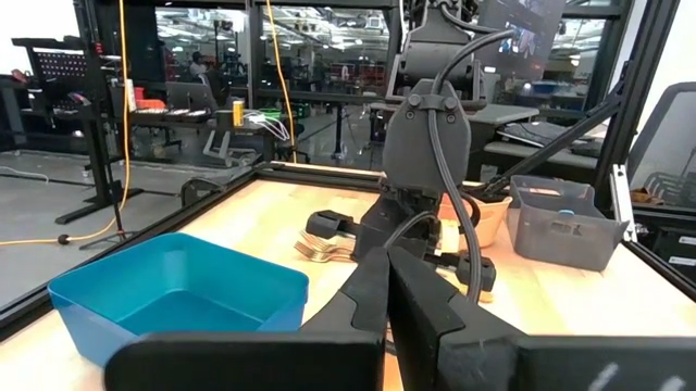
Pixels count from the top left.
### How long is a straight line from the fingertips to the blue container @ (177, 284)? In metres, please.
approx 0.356 m

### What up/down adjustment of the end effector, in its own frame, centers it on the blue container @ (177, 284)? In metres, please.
The gripper's vertical error to the blue container @ (177, 284), expressed in its own frame, is 0.167 m down.

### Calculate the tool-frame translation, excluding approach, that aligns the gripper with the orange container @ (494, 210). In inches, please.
It's 7.7 in to the right and 5.2 in down in the gripper's frame.

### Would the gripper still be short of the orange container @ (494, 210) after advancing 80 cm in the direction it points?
No.

